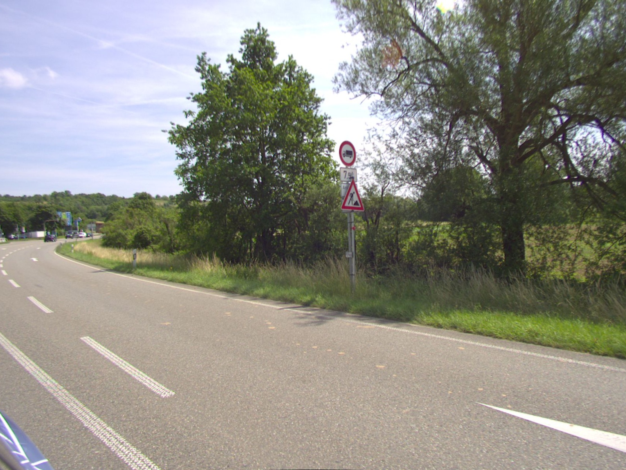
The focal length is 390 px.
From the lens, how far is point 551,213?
11758 millimetres

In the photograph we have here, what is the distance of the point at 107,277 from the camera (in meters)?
16.1

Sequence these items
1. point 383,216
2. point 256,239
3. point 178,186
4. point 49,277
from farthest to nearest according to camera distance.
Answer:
point 178,186 → point 256,239 → point 383,216 → point 49,277

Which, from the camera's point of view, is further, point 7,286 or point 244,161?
point 244,161

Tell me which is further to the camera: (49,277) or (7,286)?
(49,277)

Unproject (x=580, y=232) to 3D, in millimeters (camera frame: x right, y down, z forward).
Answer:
(8488, -78, 12286)

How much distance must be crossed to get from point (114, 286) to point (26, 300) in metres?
3.28

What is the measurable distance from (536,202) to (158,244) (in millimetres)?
31184

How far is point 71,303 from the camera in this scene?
921cm

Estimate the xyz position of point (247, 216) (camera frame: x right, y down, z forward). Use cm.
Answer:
(-456, -126, 2728)

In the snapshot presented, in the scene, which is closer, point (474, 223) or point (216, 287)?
point (216, 287)

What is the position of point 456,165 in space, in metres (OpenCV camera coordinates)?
(5.23, -2.45, 14.20)

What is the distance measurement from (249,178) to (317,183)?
3580 mm

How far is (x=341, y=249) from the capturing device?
18180 mm

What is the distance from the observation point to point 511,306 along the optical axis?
7.53 m

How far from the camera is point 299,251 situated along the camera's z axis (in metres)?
18.9

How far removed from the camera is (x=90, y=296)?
10525 millimetres

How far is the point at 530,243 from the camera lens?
13.1m

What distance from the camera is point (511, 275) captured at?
12.5 m

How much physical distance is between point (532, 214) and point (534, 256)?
4.88ft

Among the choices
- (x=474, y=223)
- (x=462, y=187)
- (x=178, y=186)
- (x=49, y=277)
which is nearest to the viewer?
(x=462, y=187)

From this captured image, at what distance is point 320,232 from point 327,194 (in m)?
2.03

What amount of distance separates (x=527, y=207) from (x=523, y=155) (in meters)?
2.90
